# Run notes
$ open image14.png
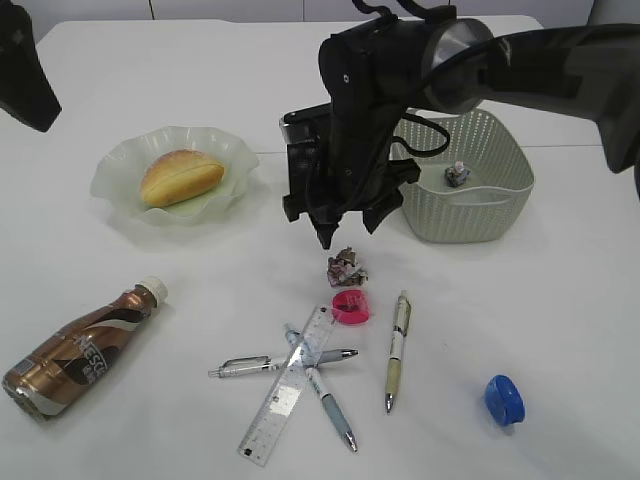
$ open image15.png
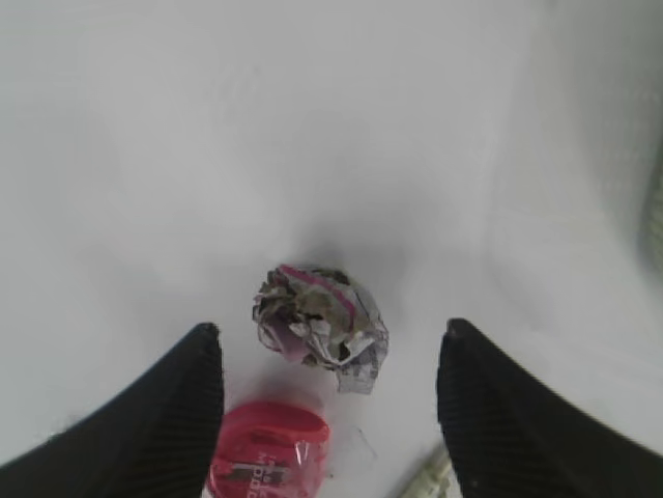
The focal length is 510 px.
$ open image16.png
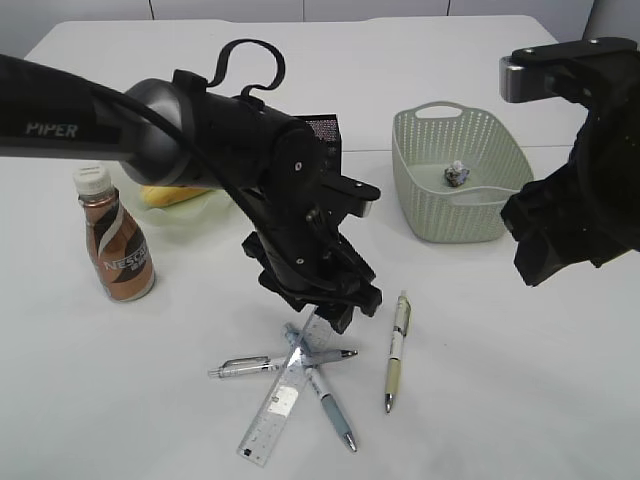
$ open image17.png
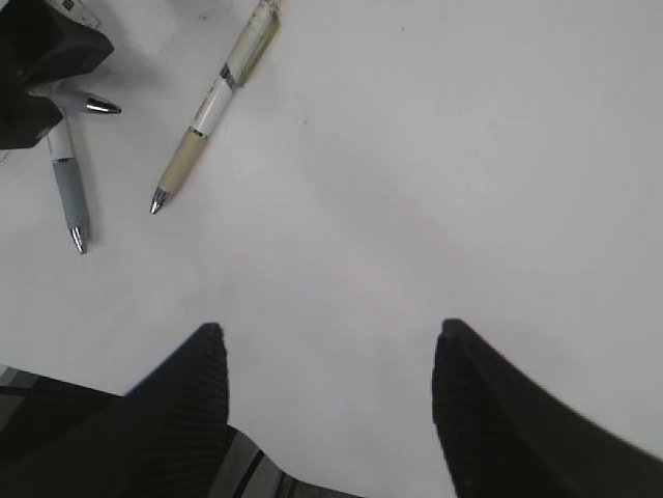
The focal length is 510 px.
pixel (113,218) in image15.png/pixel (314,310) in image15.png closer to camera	pixel (314,310) in image15.png
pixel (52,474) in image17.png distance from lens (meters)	0.06
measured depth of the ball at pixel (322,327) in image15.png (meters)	0.15
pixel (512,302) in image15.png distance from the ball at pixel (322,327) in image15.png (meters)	0.07
